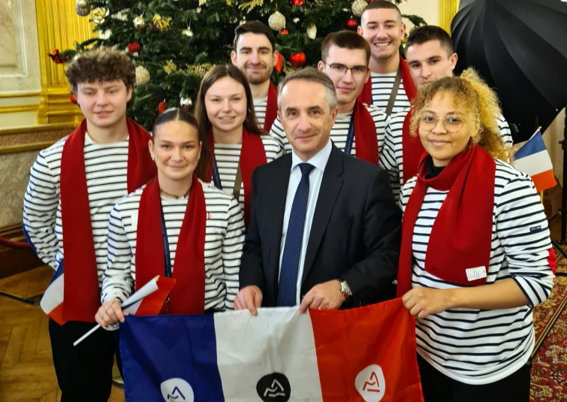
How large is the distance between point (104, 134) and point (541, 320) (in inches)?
121

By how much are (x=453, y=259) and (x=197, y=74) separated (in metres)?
2.34

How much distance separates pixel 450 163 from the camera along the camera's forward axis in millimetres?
1695

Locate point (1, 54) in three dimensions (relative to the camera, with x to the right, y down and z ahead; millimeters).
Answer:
(-2411, -1250, 4688)

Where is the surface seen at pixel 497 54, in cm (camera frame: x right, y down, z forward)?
(115, -79, 295)

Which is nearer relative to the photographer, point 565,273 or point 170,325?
point 170,325

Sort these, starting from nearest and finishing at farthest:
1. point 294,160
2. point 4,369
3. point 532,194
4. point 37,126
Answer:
point 532,194
point 294,160
point 4,369
point 37,126

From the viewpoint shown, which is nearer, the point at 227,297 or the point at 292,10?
the point at 227,297

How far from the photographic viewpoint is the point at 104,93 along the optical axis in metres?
2.10

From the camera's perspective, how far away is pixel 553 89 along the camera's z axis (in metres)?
2.89

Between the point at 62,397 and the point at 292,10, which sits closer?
the point at 62,397

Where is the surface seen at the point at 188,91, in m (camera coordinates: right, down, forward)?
(-0.61, -0.70, 3.50)

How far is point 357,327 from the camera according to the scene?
5.59 feet

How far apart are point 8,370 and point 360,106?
2527mm

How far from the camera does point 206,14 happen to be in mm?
3689

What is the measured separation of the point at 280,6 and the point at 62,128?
2703mm

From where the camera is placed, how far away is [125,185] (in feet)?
6.97

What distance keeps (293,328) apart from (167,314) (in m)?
0.48

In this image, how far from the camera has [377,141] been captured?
241 cm

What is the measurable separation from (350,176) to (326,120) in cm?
22

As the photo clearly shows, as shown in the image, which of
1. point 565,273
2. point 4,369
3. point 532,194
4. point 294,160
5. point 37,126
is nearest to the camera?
point 532,194

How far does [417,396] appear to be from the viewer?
5.59 ft

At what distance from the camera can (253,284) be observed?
1.85 metres
